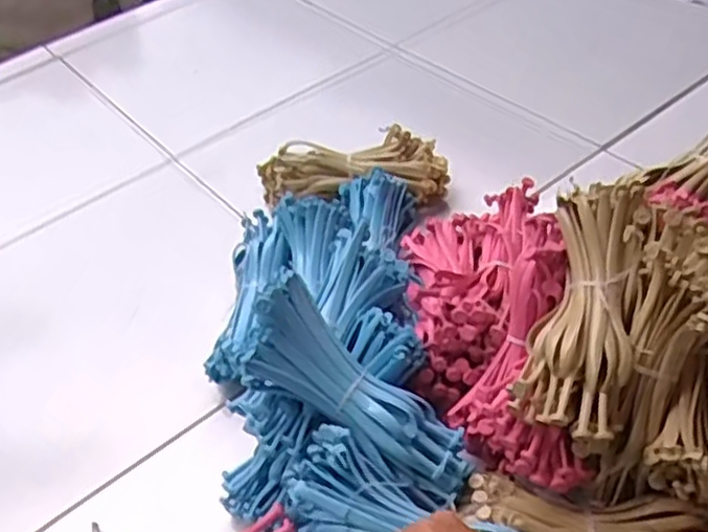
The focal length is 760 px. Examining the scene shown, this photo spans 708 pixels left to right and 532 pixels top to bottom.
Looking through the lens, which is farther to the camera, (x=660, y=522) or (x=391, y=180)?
(x=391, y=180)

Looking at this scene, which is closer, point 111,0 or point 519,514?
point 519,514

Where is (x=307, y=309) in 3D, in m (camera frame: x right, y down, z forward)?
(-0.037, 0.035, 0.606)

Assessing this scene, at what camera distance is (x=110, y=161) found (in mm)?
1396

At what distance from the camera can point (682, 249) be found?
0.55 metres

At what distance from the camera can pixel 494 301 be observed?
0.66 metres

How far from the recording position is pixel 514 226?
2.266 feet

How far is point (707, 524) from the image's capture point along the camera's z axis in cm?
55.2

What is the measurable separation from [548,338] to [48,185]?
3.968 feet

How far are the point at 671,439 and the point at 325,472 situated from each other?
0.833 feet

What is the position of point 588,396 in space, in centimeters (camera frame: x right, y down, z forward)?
(16.4, 9.1, 53.0)

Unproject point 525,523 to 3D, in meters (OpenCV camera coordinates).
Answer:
(0.126, 0.189, 0.557)

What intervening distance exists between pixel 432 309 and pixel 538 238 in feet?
0.36

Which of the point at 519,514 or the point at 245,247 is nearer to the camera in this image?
the point at 519,514

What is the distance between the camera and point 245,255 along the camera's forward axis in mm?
794

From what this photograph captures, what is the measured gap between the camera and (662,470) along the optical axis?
0.55 m

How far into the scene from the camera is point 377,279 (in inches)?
26.91

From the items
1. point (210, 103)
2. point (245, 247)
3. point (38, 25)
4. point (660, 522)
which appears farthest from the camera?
point (210, 103)

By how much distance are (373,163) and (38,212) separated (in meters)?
0.93

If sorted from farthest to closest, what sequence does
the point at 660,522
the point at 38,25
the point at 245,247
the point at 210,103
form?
1. the point at 210,103
2. the point at 38,25
3. the point at 245,247
4. the point at 660,522

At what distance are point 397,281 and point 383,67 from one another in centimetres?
67.2

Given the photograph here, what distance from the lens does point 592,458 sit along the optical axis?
56.5 centimetres

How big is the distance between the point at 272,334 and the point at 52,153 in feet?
3.27
